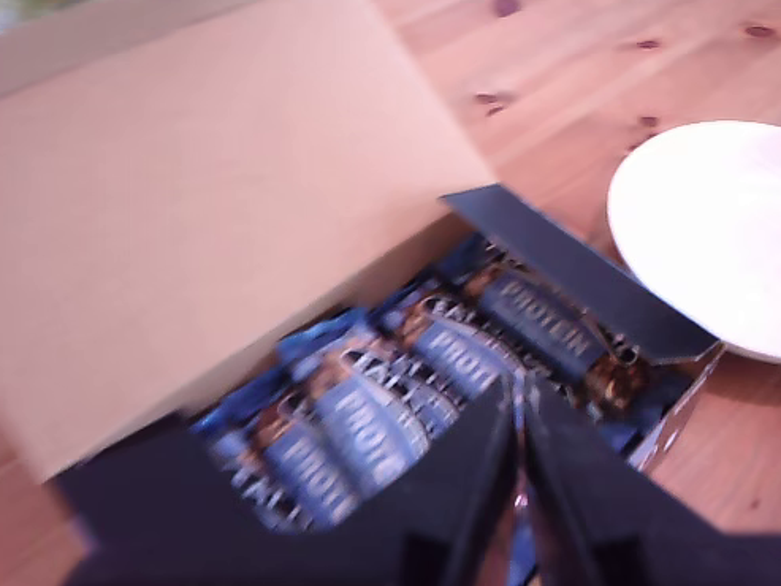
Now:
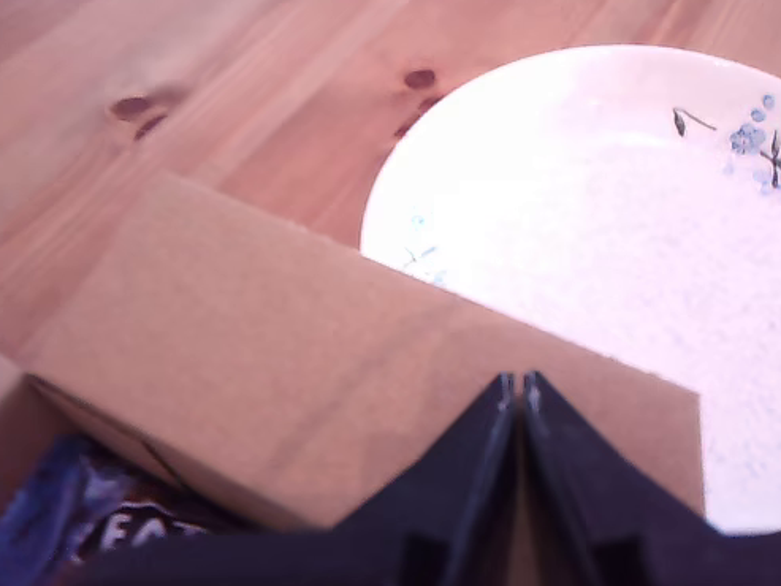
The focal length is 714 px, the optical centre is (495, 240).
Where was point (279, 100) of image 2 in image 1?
[566, 114]
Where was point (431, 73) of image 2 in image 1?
[657, 119]
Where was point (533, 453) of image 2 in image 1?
on the gripper
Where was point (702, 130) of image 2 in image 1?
out of view
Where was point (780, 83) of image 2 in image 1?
out of view
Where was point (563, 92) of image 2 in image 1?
[736, 146]
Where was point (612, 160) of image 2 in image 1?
[755, 192]
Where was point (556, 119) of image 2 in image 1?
[728, 161]
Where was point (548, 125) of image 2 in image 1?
[722, 163]
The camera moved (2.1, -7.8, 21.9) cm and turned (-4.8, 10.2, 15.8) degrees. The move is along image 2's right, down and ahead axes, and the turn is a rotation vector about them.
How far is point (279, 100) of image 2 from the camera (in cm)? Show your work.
Match in image 1: (566, 114)
Lens distortion: small
Corrected for the turn = (566, 114) rotated by (4.8, -10.2, -15.8) degrees = (394, 54)
Disparity in x = 394 − 279 = 115 px
Pixels from centre = 394 − 495 = -101 px
Depth = (focal length × move right − pixels from centre × move ahead) ÷ disparity = (714 × 2.1 − (-101) × 21.9) ÷ 115 = (1499.4 − (-2211.9)) ÷ 115 = 3711.3 ÷ 115 = 32.3 cm
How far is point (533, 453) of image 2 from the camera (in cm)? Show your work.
Match in image 1: it moves with the camera, so can't triangulate
Depth by eye ≈ 10.9 cm
